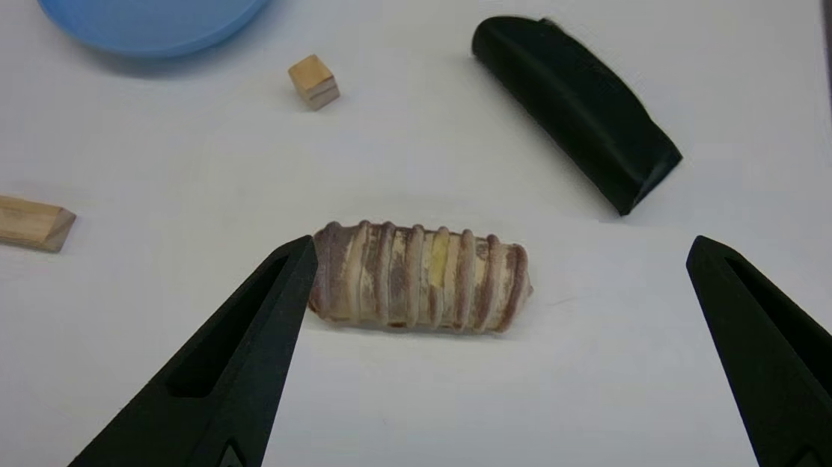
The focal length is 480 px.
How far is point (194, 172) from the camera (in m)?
0.37
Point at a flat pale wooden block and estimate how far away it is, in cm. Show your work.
Location: (23, 221)
Edge pixels: (17, 246), (26, 200)
Size in pixels = sqrt((26 - 17)^2 + (246 - 200)^2) = 47 px
Actual size: about 3.3 cm
Distance = focal length * actual size / size in pixels = 480 * 3.3 / 47 = 33.7 cm
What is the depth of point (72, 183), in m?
0.37
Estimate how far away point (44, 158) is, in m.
0.38
